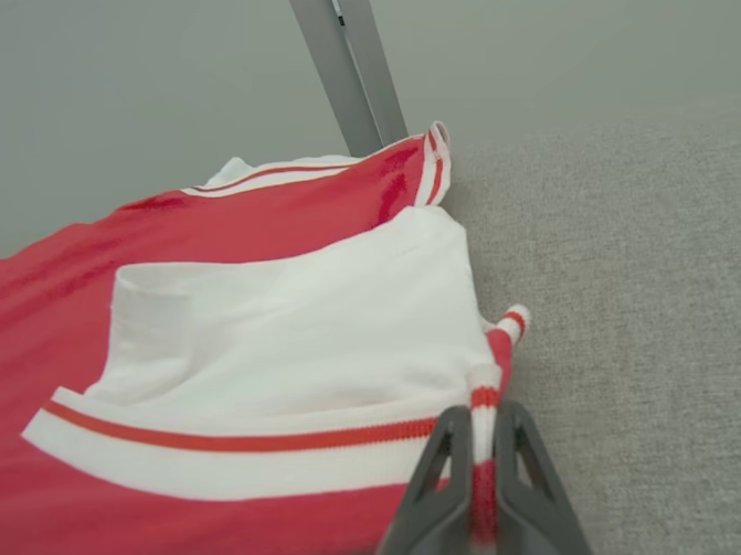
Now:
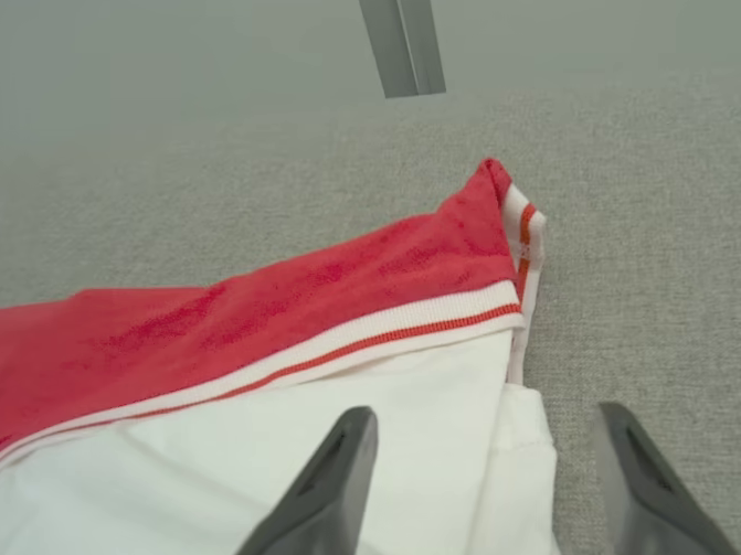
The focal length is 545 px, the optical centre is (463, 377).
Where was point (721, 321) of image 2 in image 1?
[692, 396]
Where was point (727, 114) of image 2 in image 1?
[686, 152]
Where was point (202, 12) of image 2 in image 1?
[168, 99]
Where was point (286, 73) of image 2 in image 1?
[255, 150]
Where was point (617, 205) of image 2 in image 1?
[568, 265]
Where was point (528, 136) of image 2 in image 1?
[474, 195]
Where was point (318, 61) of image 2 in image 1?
[285, 135]
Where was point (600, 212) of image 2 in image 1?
[549, 274]
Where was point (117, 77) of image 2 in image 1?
[91, 168]
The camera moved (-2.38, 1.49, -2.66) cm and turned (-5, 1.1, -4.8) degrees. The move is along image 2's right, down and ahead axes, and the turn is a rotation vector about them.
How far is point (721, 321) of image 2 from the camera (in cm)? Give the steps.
Match in image 1: (692, 396)
Lens distortion: small
Without the rotation = (692, 396) rotated by (5, -1.1, 4.8) degrees = (679, 367)
Disparity in y = 367 - 321 = 46 px
Pixels from centre = 367 - 377 = -10 px
Depth = (focal length × move down - pixels from centre × move ahead) / disparity = (545 × 1.49 - (-10) × (-2.66)) / 46 = (812.05 - 26.6) / 46 = 785.45 / 46 = 17.1 cm
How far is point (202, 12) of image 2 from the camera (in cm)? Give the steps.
Match in image 1: (168, 99)
Lens distortion: too large to triangulate
Estimated depth ≈ 58.9 cm
